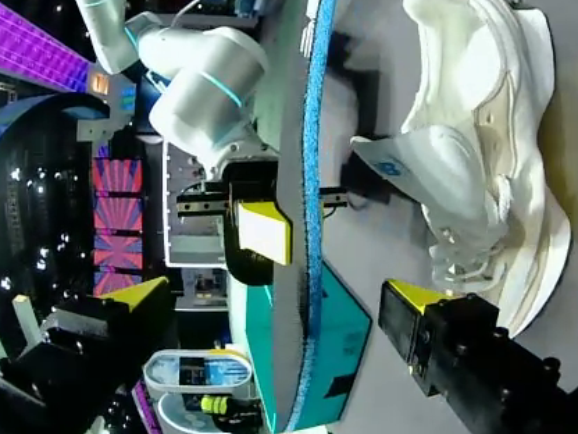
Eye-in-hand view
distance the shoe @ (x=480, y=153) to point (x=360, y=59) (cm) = 39
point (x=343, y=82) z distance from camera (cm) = 51
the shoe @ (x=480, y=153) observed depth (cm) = 13
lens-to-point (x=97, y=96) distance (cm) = 523
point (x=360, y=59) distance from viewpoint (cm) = 44
